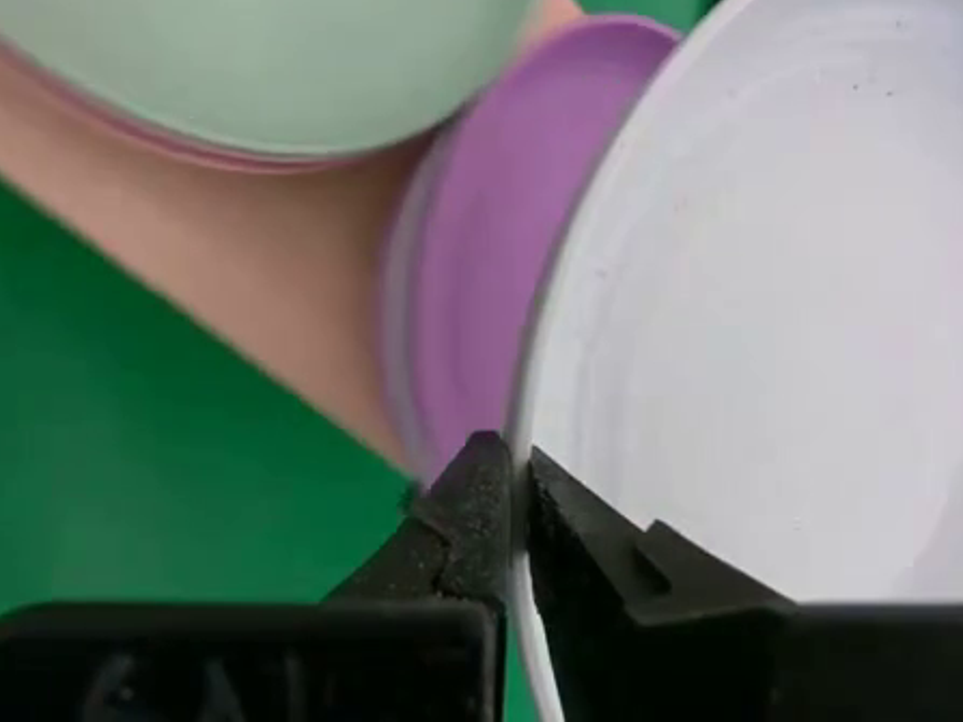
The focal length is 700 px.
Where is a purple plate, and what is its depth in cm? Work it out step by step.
Pixel: (475, 270)
Opposite edges: (399, 430), (589, 17)
Size in the image = √((589 − 399)² + (430 − 17)²) = 455 px
True size ≈ 14.7 cm
Depth = focal length × true size ÷ size in the image = 700 × 14.7 ÷ 455 = 22.6 cm
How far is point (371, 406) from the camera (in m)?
0.250
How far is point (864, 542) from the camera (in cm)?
15.1
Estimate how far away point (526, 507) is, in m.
0.091
